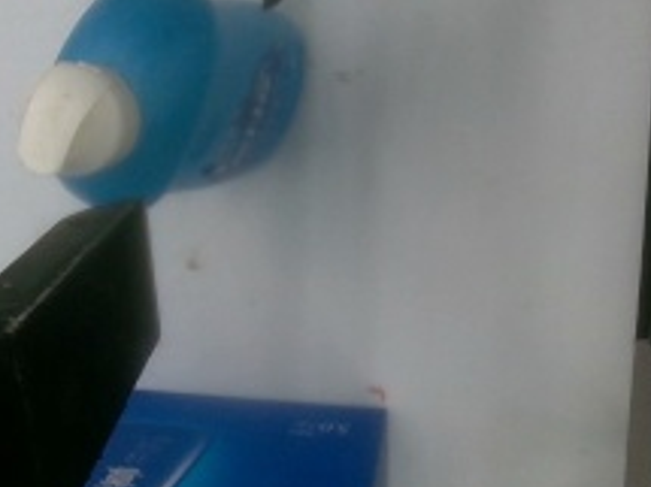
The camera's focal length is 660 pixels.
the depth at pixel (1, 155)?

Pixel (1, 155) sits about 16.1 inches away.

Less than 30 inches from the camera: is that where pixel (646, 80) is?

Yes.

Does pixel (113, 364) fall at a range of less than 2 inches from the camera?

No.

